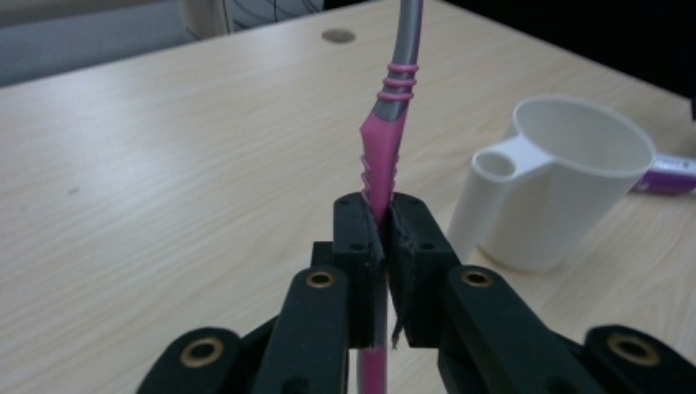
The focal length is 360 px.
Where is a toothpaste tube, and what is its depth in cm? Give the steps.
Location: (668, 178)
Edges: (663, 192), (666, 154)
Size in pixels = √((666 − 663)² + (192 − 154)²) = 38 px
True size ≈ 3.2 cm
Depth = focal length × true size ÷ size in pixels = 360 × 3.2 ÷ 38 = 30.3 cm
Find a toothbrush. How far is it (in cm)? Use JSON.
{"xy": [383, 127], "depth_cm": 8.9}
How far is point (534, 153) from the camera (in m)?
0.184
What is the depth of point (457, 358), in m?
0.071
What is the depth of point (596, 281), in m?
0.248
